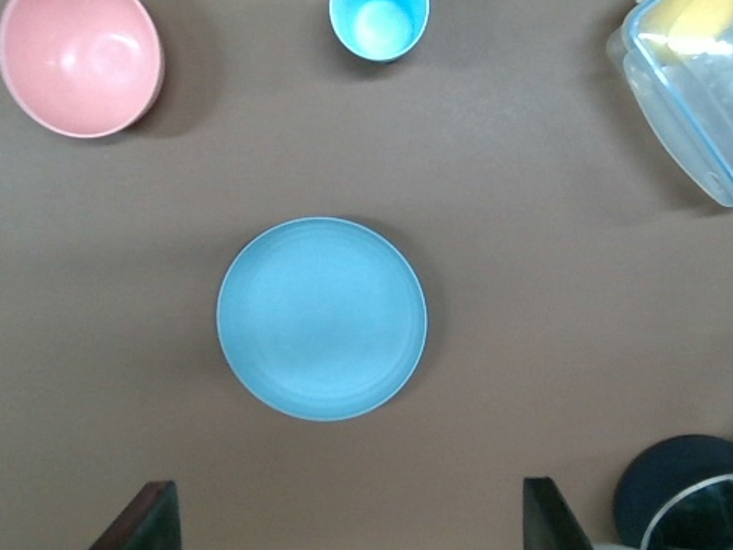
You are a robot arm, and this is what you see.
The blue plate at [322, 318] has a width of two hundred millimetres.
The blue plate at [322, 318] has a depth from the camera of five hundred sixty-eight millimetres.
